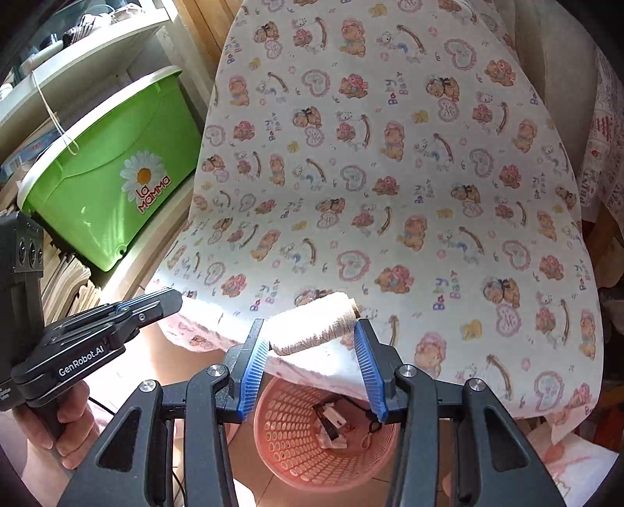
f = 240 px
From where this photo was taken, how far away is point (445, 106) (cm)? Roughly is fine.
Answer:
It's about 19 centimeters away.
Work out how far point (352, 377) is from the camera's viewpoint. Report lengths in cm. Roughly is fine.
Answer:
Estimated at 16 centimeters.
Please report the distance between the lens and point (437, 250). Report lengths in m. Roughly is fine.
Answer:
The camera is 0.20 meters from point (437, 250).
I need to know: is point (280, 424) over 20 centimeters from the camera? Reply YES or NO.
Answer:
YES.
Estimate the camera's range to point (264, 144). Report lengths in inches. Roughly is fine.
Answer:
12 inches, roughly.
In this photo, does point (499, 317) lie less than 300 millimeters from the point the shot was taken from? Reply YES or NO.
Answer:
YES.
